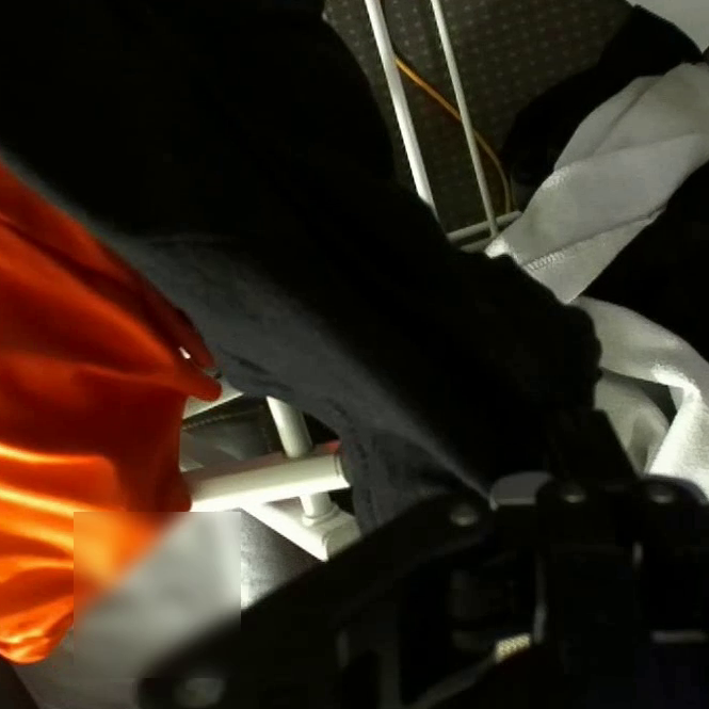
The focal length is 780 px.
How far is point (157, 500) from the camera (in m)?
0.271
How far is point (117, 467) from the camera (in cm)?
26.2
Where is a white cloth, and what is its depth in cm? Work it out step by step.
Location: (657, 129)
Endpoints: (572, 136), (655, 216)
Apparent span = √((655 − 572)² + (216 − 136)²) = 115 px
Actual span ≈ 9.3 cm
Depth = focal length × actual span / apparent span = 780 × 9.3 / 115 = 63.1 cm
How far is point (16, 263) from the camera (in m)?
0.249
